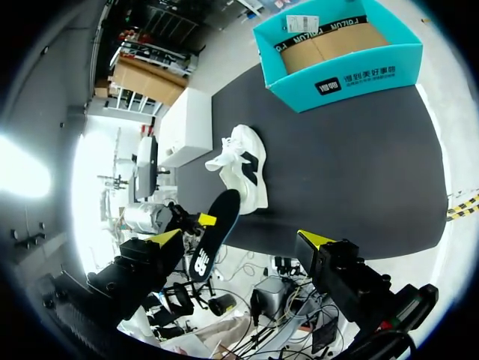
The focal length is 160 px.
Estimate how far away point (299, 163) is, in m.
0.410
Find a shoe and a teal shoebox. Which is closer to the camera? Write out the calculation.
Shoe: at (242, 159), depth ≈ 45.1 cm
Teal shoebox: at (316, 67), depth ≈ 22.3 cm
Compare the depths: 22.3 < 45.1
Answer: teal shoebox
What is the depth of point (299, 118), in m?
0.411
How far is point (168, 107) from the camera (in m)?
3.808
